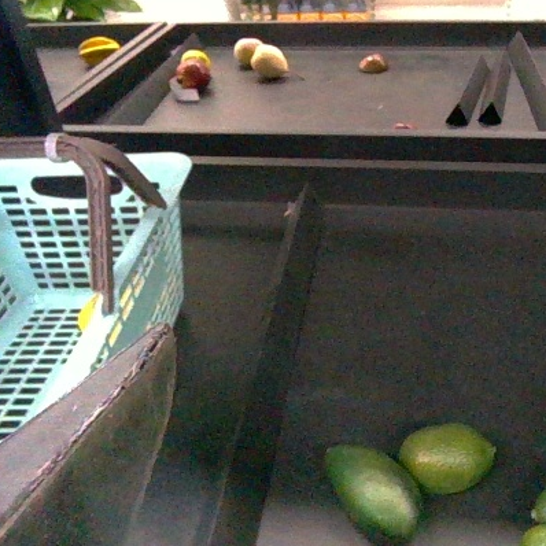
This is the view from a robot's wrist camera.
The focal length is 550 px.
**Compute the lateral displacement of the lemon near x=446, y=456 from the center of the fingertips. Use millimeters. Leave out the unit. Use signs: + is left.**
-71

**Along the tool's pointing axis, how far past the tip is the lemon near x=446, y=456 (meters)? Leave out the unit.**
0.232

